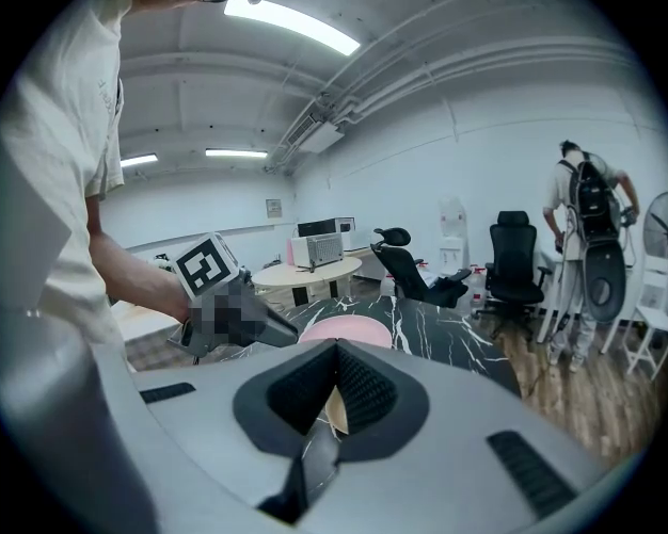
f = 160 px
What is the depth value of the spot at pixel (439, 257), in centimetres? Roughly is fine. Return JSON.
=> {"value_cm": 167}
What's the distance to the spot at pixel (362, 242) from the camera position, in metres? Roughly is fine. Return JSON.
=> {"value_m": 2.20}
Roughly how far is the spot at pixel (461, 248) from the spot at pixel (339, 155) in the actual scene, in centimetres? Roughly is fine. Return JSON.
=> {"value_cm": 277}
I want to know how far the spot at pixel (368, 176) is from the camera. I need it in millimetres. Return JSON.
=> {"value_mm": 2428}
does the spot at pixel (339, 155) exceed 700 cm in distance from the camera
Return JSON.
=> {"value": false}
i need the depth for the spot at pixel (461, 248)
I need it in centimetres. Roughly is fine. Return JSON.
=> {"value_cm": 145}
